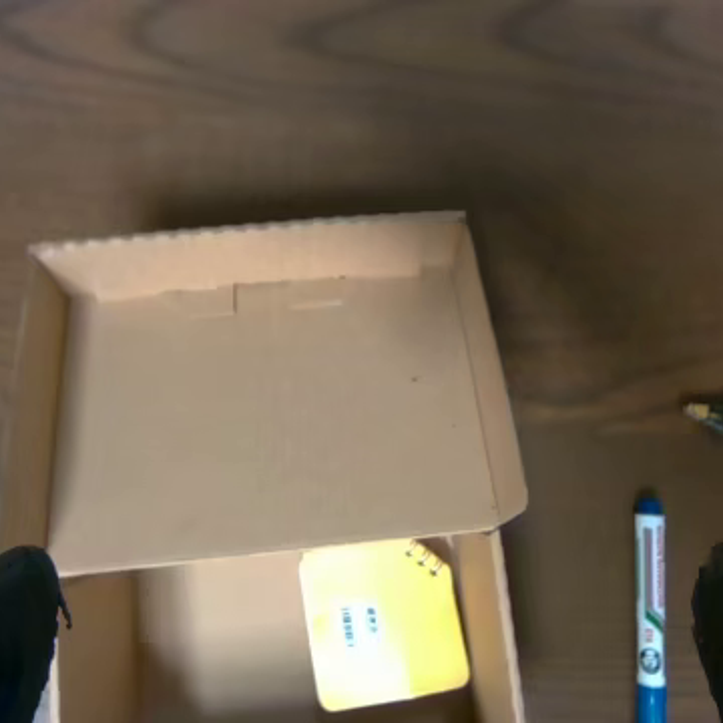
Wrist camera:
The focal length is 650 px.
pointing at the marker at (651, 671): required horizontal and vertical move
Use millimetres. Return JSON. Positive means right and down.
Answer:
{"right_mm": 153, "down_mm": 233}
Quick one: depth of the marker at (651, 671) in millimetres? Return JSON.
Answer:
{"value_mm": 356}
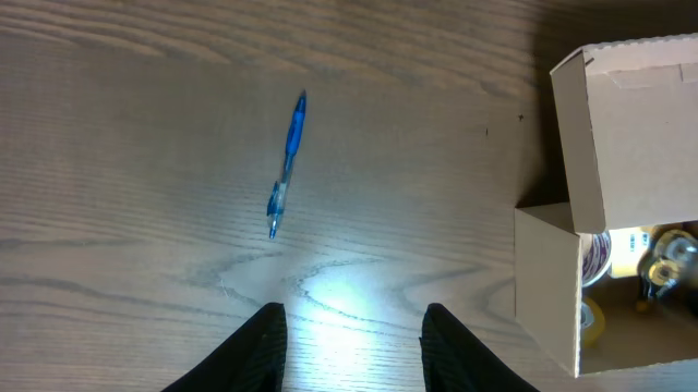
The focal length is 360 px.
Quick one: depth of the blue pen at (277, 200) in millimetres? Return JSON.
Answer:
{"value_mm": 352}
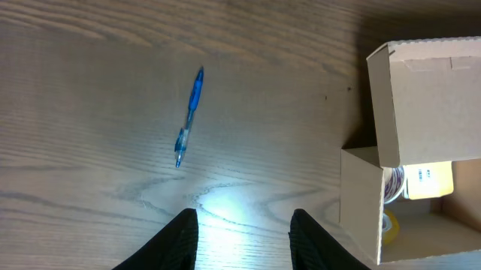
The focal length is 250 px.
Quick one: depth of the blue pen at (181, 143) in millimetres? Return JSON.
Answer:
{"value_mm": 352}
